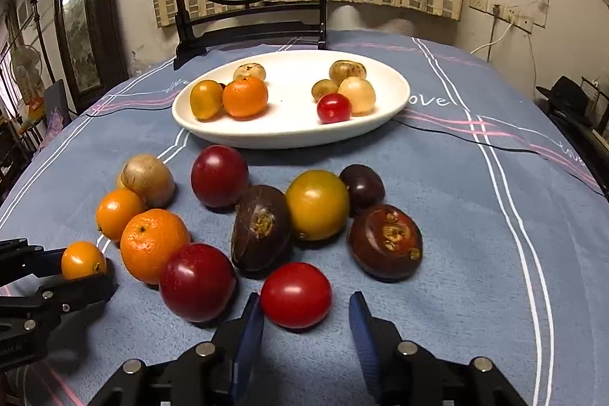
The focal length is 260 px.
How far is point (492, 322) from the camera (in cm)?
11.0
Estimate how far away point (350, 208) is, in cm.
15.6
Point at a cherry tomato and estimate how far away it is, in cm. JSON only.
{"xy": [296, 294], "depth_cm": 10.4}
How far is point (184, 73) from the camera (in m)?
0.384
